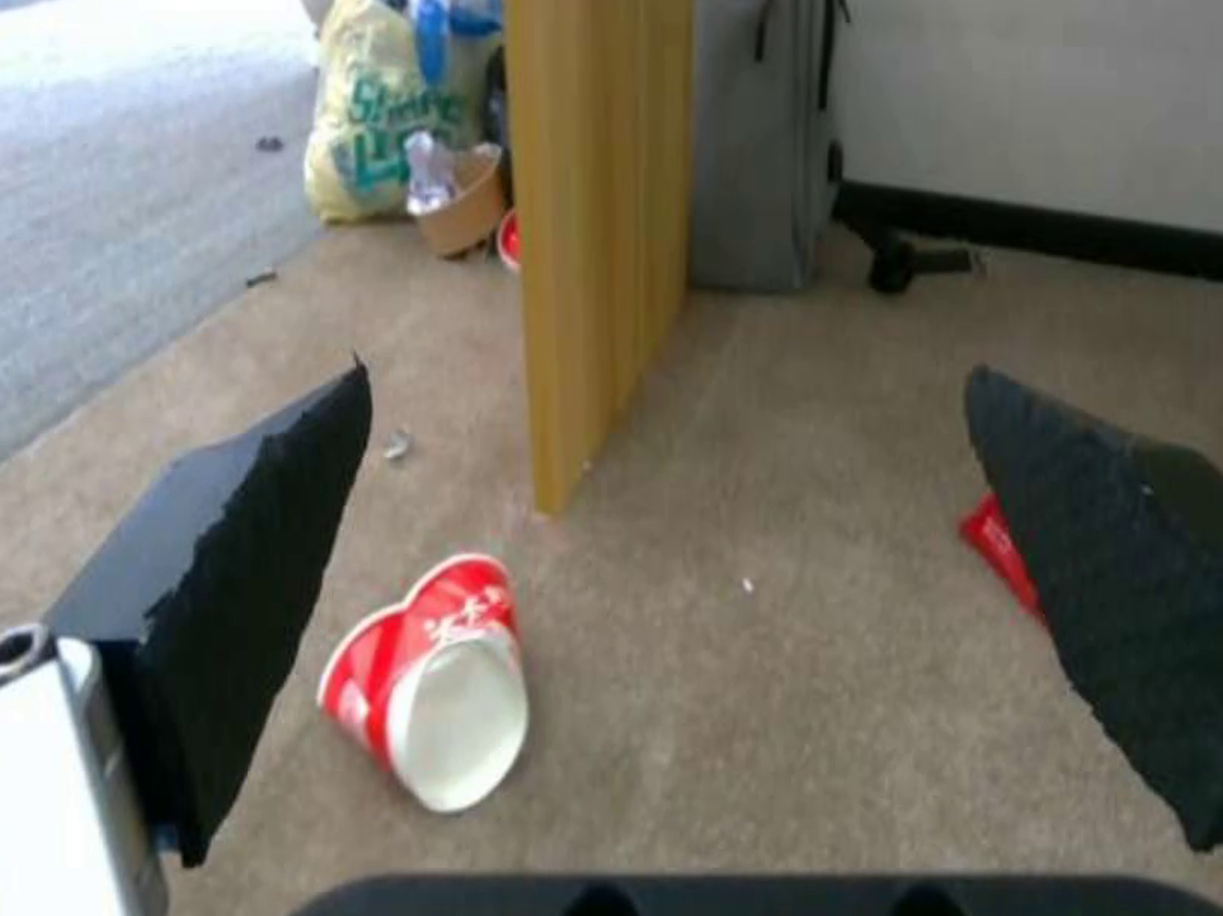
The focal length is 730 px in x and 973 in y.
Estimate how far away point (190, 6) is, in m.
2.508
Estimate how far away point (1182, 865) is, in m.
0.447
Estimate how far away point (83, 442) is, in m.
0.776
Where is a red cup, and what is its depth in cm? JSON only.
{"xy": [422, 681], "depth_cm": 45.1}
